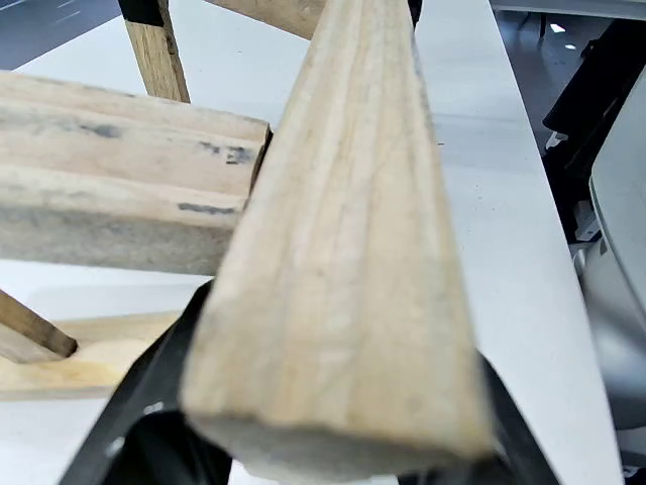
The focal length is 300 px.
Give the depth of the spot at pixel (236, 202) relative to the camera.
64 millimetres.
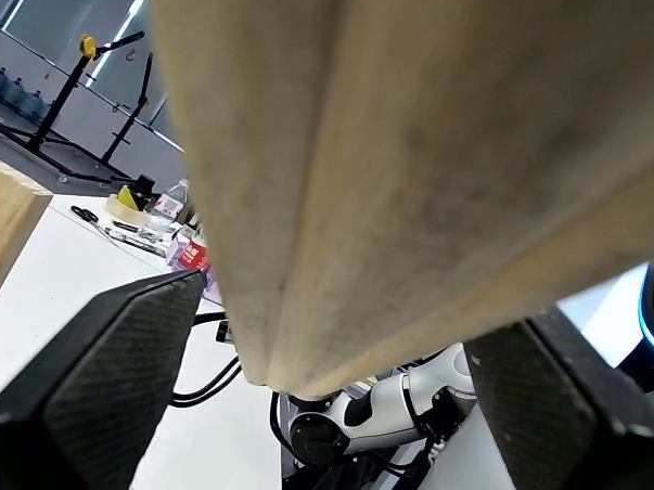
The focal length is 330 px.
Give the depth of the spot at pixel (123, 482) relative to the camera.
63 millimetres.
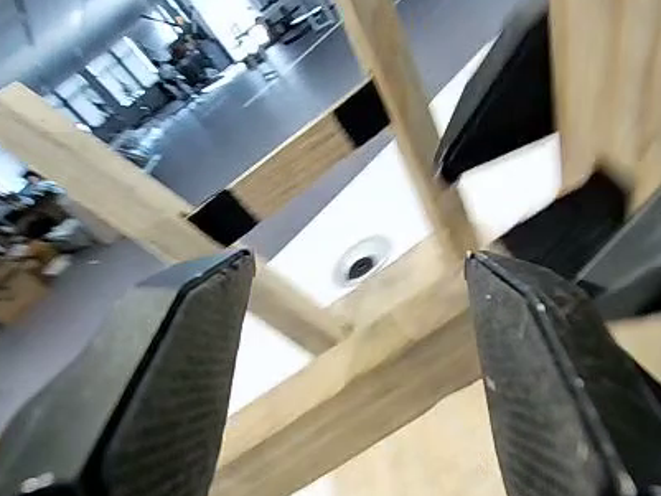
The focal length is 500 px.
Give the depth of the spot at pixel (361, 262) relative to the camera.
431 millimetres.
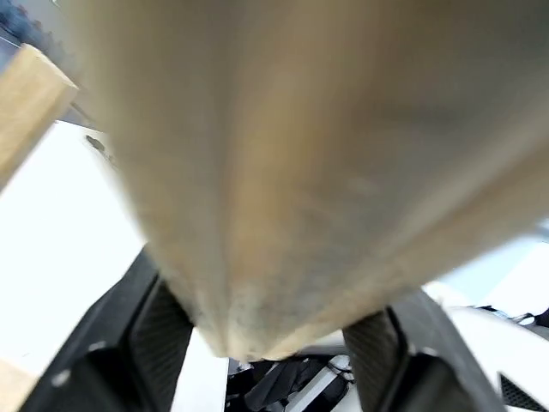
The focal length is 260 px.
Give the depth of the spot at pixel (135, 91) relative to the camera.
31 millimetres.
